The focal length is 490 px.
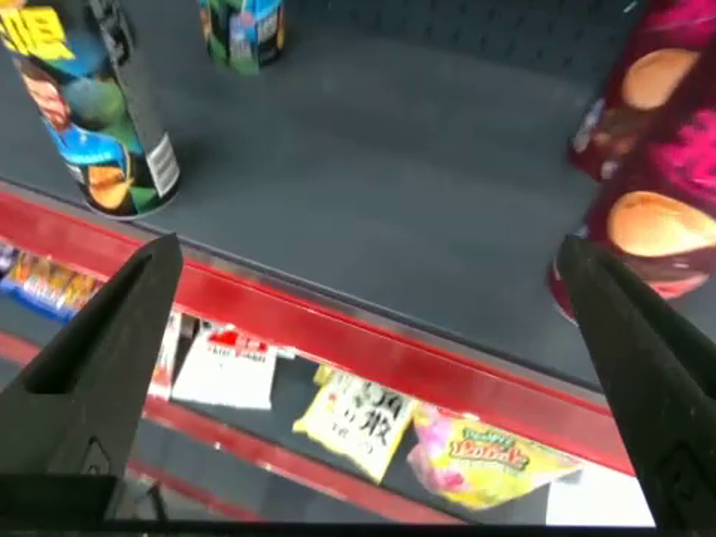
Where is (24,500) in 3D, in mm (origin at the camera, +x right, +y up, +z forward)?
(-41, -29, 58)

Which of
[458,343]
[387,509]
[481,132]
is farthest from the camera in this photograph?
[387,509]

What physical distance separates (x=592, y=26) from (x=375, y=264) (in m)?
0.286

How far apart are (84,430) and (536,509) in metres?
0.697

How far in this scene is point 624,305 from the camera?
101 millimetres

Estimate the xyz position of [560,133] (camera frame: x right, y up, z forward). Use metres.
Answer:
(0.160, 0.108, 0.400)

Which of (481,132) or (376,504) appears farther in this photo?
(376,504)

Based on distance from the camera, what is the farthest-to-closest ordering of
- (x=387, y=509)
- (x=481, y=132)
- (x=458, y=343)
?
1. (x=387, y=509)
2. (x=481, y=132)
3. (x=458, y=343)

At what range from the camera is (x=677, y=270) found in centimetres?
23.9

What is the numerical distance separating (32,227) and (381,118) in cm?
27.1

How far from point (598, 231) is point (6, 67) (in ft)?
1.603

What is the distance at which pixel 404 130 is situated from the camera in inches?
15.20

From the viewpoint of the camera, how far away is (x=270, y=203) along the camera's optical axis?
0.328 m

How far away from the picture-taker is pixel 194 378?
2.221 feet

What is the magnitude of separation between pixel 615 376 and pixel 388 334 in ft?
0.618

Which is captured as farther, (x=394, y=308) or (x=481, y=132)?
(x=481, y=132)

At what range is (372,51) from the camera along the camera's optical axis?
0.449m

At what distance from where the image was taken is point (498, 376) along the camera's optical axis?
0.277 meters

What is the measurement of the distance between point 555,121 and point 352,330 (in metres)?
0.256

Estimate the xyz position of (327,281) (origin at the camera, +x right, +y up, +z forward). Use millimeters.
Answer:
(-19, -8, 295)

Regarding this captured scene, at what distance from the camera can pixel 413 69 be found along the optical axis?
439 millimetres

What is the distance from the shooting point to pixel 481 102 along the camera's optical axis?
41.8cm
